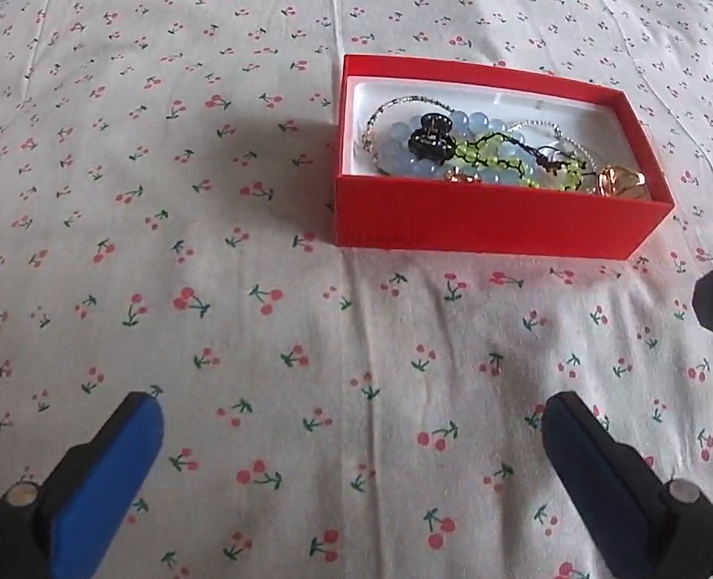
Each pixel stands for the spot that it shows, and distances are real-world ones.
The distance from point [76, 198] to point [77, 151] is 4.7 cm.
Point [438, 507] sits 16.8 cm from the camera.
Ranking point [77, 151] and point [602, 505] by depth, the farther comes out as point [77, 151].
